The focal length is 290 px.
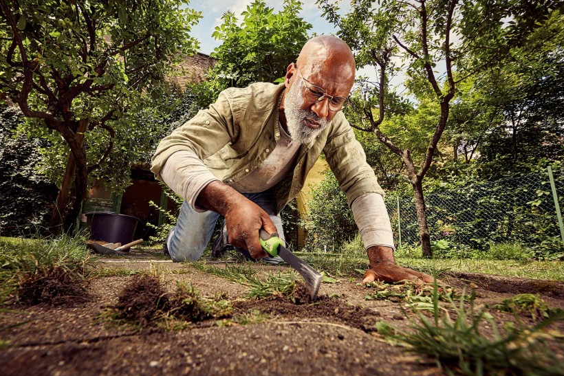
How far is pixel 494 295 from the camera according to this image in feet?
5.93

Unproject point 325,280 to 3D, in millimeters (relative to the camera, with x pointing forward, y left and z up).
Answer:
(1972, -286, -625)

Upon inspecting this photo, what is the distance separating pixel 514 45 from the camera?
510 centimetres

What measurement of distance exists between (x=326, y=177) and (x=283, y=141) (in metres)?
6.57

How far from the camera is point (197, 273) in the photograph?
87.1 inches

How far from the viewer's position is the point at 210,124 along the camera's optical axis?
2418mm

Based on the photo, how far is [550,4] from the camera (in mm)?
4740

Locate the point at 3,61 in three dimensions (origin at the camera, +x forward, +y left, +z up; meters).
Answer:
(3.21, 3.40, 1.54)

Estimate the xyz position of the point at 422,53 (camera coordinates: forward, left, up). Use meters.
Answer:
(6.19, -2.87, 2.78)

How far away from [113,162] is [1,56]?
8.33 ft

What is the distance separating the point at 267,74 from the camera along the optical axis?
528cm

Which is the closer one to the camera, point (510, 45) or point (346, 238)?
point (510, 45)

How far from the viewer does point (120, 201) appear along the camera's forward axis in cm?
868

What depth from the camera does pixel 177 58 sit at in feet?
16.9

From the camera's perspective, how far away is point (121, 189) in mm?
5732

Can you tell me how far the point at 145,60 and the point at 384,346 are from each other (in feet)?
16.6

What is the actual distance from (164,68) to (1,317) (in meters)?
4.70

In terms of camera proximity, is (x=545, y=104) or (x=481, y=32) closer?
(x=481, y=32)

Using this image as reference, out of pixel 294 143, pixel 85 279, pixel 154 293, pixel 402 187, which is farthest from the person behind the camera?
pixel 402 187

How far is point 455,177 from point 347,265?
698cm

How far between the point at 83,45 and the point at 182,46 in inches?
67.5

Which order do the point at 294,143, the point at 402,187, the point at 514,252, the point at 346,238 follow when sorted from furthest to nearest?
the point at 402,187 → the point at 346,238 → the point at 514,252 → the point at 294,143

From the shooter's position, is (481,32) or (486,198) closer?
(481,32)
